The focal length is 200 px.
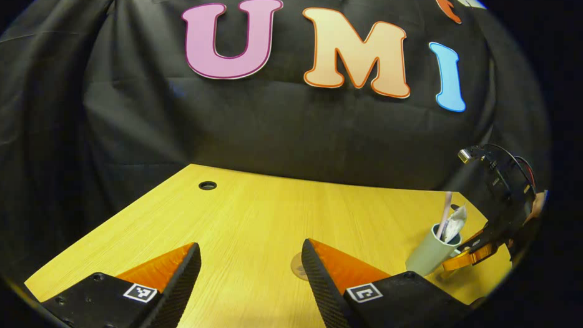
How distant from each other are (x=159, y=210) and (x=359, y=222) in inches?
17.57

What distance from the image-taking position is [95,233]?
217mm

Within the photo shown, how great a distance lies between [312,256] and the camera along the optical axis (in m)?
0.118

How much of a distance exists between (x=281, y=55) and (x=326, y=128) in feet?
0.868

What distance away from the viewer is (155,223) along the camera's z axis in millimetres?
308

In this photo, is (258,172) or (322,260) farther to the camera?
(258,172)

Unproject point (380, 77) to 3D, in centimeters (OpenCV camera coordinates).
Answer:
(28.0, -28.6, 50.8)

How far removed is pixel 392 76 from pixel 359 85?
12.7cm

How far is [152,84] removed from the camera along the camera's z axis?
461 mm

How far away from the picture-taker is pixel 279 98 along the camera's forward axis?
521 millimetres

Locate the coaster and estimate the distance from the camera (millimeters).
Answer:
(296, 265), 285 millimeters

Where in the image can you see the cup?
[432,250]

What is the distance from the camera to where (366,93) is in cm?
52.7

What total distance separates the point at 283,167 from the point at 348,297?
0.543 meters

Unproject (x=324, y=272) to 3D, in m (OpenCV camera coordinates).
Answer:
(0.022, 0.068, 0.096)

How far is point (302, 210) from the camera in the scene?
446 mm

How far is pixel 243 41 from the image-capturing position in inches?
17.58

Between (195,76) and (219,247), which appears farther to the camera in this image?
(195,76)

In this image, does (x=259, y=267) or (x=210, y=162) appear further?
(x=210, y=162)
